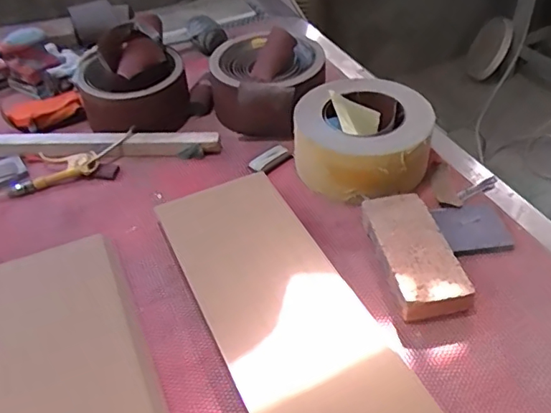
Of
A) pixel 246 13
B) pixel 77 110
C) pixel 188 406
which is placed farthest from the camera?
pixel 246 13

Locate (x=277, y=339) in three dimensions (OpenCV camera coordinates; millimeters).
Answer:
(2, 180, 725)

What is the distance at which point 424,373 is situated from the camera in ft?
2.374

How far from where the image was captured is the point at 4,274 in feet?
2.741

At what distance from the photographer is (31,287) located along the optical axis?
82.3 centimetres

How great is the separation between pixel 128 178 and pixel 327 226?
0.390m

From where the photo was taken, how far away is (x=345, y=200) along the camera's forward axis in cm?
96.0

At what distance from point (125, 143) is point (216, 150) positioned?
0.177m

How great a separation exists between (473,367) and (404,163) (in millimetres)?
341

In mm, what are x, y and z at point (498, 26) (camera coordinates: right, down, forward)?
(1025, -824, 2457)

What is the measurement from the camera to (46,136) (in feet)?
3.422

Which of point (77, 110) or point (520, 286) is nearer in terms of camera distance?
point (520, 286)

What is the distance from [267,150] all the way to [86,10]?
1.841ft

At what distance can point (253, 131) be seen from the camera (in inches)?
43.82

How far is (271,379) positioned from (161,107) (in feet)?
2.007

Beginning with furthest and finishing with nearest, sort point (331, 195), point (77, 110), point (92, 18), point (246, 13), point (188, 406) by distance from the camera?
point (246, 13)
point (92, 18)
point (77, 110)
point (331, 195)
point (188, 406)

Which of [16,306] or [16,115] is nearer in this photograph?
[16,306]

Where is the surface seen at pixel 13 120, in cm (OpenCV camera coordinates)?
(-51.9, -17.1, 106.3)

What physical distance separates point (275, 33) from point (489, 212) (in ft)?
1.785

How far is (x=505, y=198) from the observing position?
37.46 inches

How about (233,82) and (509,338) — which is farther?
(233,82)

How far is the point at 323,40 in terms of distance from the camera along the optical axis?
140.9 centimetres

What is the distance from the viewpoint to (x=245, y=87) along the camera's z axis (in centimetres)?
102.8
